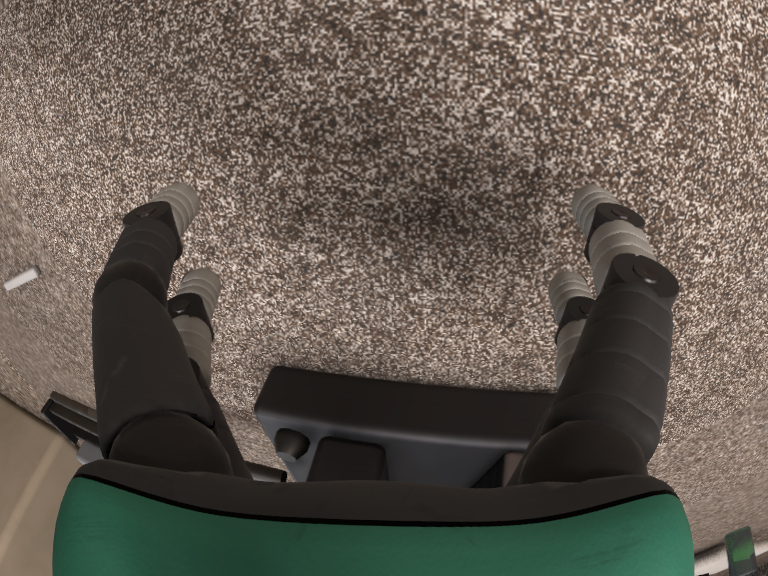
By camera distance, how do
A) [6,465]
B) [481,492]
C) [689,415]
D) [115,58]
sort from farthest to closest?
1. [6,465]
2. [689,415]
3. [115,58]
4. [481,492]

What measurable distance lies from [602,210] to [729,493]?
637mm

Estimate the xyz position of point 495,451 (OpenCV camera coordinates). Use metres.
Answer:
(0.076, 0.111, 0.241)

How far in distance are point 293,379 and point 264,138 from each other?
180 millimetres

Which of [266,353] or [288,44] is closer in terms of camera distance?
[288,44]

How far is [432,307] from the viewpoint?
0.236 meters

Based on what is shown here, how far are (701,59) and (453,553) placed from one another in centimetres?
20.6

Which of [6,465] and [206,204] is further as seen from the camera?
[6,465]

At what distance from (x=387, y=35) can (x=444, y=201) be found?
0.085 metres

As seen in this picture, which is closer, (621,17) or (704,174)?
(621,17)

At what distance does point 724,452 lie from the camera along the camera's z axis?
0.296m

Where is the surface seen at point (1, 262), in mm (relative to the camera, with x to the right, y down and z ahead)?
(-489, -33, 324)

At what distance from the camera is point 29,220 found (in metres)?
0.262

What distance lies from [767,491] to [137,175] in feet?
3.082

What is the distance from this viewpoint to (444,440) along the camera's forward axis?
244 millimetres

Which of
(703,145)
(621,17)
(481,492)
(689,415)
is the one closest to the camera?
(481,492)

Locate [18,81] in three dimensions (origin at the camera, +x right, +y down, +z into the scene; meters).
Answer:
(-0.277, -0.157, 0.170)

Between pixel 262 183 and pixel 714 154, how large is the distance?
24.2 cm

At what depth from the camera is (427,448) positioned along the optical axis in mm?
252

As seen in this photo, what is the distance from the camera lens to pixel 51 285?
31.9cm

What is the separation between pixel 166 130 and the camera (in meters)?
0.188

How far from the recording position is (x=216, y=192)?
21.0 centimetres

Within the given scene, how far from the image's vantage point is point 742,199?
0.145 metres
